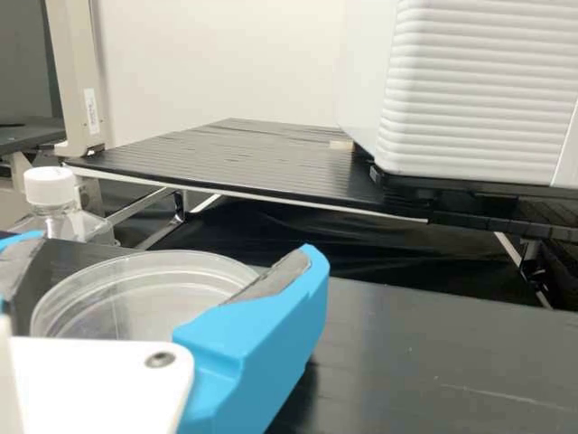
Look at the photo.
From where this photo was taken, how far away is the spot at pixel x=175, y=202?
roughly 880 mm
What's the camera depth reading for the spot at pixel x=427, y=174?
roughly 328 mm
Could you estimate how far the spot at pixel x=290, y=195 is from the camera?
roughly 416 mm
